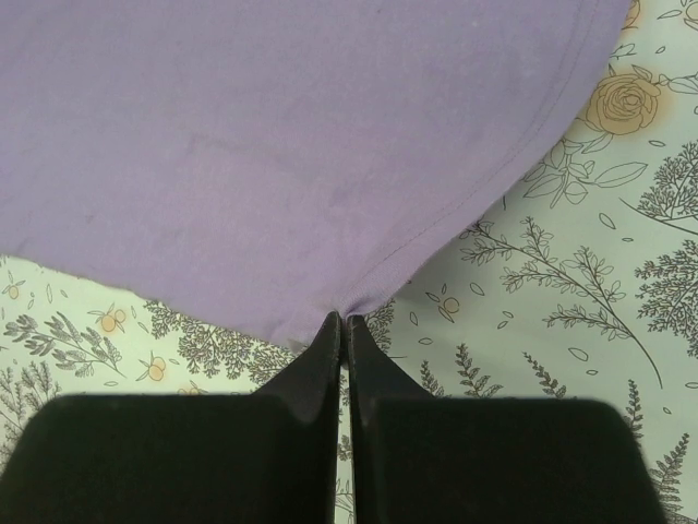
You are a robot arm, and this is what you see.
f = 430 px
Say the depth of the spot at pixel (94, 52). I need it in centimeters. 27.3 centimeters
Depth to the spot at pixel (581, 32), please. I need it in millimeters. 185 millimeters
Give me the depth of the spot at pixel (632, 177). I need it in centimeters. 18.1 centimeters
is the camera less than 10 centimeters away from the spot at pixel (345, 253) no
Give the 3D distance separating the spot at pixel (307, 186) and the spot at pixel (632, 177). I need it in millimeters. 151 millimeters
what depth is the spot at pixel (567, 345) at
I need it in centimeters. 18.9 centimeters
